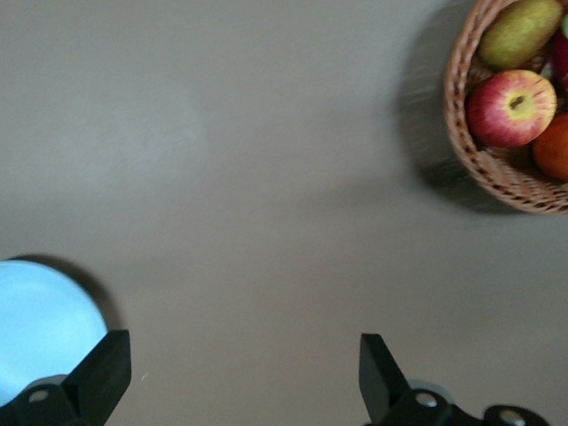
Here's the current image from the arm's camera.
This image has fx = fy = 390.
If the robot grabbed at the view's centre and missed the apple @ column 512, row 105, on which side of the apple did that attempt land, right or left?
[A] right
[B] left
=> B
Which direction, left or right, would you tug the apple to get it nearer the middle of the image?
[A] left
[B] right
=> A
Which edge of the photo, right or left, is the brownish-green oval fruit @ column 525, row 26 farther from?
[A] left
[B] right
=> A
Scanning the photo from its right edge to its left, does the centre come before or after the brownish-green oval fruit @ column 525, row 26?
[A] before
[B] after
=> B
